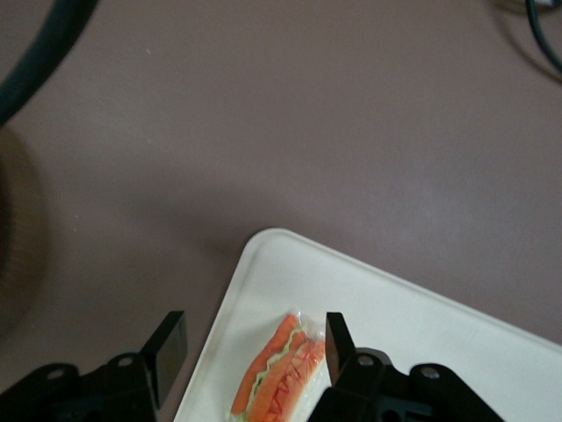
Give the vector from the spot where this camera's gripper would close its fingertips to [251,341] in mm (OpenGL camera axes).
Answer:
(-19, -72, -172)

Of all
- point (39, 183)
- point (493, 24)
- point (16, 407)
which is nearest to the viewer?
point (16, 407)

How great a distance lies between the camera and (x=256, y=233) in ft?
1.098

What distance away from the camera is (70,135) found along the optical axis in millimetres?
350

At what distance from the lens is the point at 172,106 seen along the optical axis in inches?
13.36

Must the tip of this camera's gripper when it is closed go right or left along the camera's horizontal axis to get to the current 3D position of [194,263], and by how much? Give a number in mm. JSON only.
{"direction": "left", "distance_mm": 77}

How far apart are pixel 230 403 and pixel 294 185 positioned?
22.6 centimetres

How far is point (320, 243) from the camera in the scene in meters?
0.329

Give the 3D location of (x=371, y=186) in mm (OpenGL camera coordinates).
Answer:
(83, 27, -324)

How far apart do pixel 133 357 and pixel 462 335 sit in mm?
308

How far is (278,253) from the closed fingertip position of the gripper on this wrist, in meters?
0.168

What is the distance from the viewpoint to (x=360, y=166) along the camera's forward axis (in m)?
0.325

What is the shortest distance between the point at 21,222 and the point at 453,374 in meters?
0.417

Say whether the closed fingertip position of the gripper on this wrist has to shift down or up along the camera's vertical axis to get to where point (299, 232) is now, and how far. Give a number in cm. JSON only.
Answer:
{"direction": "up", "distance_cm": 3.6}

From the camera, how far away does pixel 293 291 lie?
1.086ft

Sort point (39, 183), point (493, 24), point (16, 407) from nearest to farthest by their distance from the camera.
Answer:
point (16, 407) → point (493, 24) → point (39, 183)

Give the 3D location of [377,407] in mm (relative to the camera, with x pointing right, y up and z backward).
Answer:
(27, -56, -98)

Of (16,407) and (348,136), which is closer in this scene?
(16,407)

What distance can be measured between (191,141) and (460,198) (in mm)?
264

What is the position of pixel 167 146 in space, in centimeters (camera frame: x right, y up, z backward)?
(-11.6, 6.9, -34.1)

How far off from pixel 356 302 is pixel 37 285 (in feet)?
1.087

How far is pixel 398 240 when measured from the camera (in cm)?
32.3

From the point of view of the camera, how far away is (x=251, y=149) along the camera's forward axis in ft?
1.094

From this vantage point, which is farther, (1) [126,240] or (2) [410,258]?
(1) [126,240]

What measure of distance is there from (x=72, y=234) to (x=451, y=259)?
380 mm

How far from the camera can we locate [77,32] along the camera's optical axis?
344mm

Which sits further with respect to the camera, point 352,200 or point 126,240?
point 126,240
